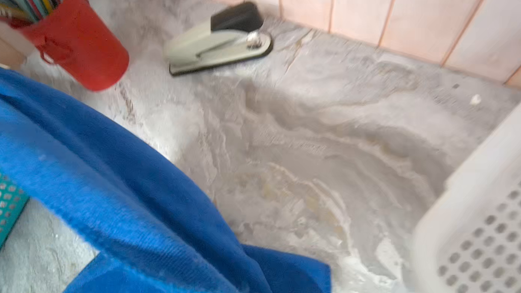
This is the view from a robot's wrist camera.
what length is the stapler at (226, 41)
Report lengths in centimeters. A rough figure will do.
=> 14 cm.
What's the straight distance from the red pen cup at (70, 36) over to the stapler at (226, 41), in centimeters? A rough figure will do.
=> 20 cm.
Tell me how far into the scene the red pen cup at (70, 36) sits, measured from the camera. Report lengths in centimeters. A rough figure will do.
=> 33 cm.
